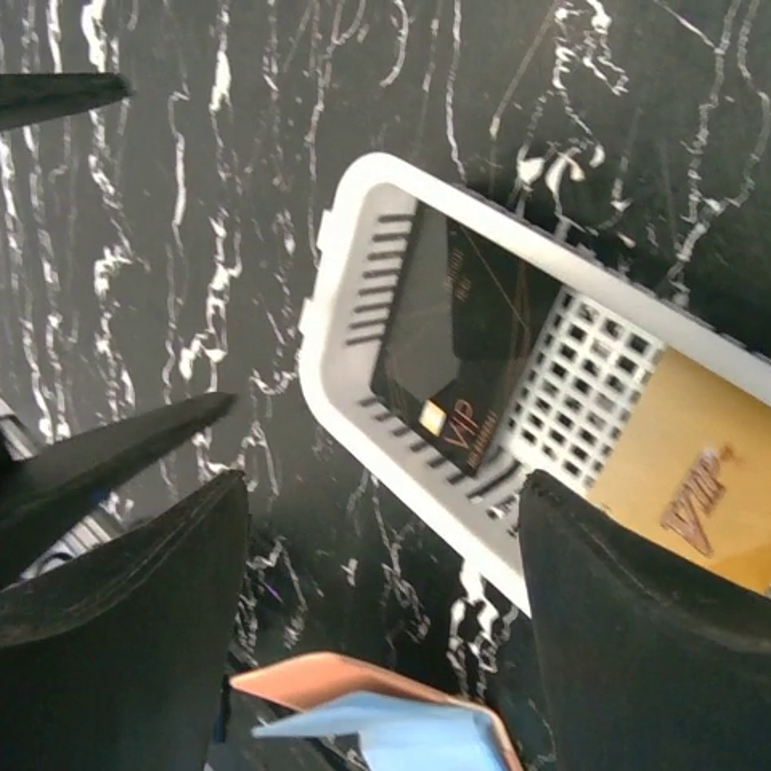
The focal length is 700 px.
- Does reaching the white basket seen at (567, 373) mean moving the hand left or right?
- right
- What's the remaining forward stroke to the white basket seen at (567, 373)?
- 7.2 centimeters
